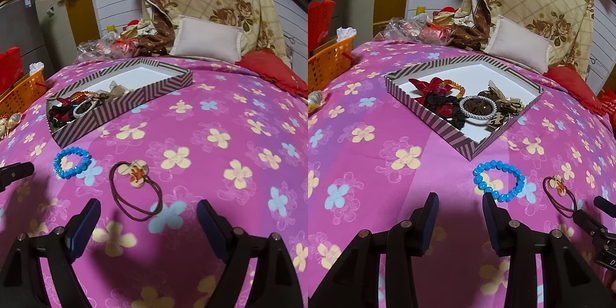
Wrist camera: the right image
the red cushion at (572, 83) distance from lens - 54 centimeters
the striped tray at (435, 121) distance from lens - 18 centimeters
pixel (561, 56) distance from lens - 66 centimeters
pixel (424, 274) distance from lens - 10 centimeters
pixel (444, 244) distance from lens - 12 centimeters
